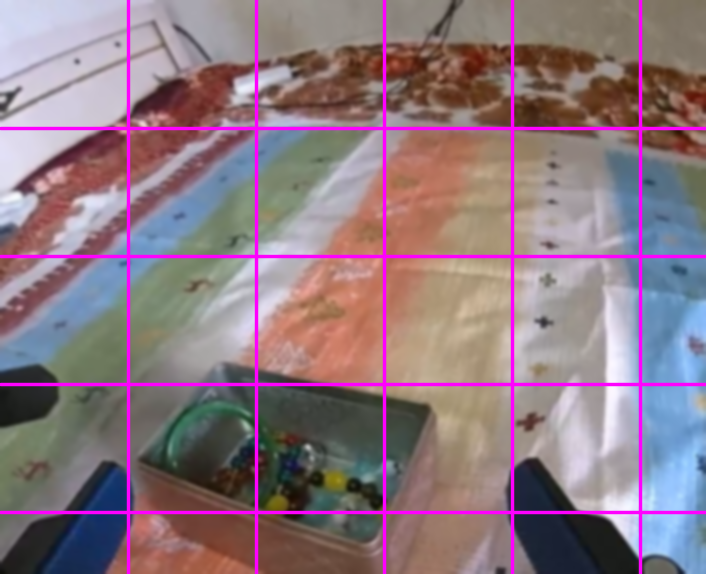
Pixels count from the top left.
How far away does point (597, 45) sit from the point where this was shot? about 91.6 cm
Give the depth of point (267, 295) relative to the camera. about 47.0 cm
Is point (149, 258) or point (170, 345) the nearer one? point (170, 345)
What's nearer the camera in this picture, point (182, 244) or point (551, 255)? point (551, 255)
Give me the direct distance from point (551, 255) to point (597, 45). about 75.4 cm
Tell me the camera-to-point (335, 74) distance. about 109.3 cm
